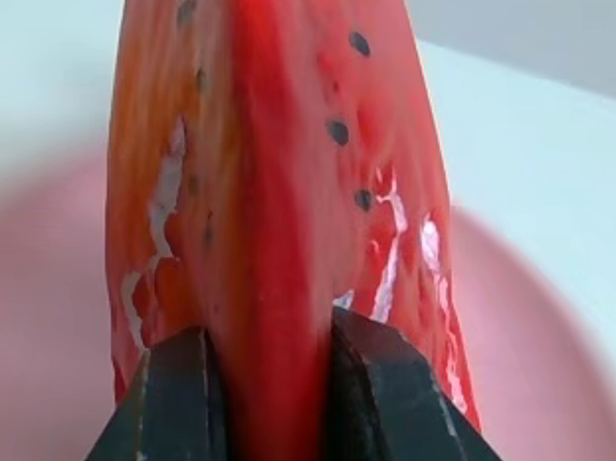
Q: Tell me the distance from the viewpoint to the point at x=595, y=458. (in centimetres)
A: 21.9 centimetres.
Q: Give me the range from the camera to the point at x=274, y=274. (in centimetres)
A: 7.3 centimetres.
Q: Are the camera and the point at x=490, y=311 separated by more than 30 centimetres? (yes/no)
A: No.
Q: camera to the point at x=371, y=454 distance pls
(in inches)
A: 2.6 inches.
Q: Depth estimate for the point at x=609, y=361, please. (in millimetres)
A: 251 millimetres.
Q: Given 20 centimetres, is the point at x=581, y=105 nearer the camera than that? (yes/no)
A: No.
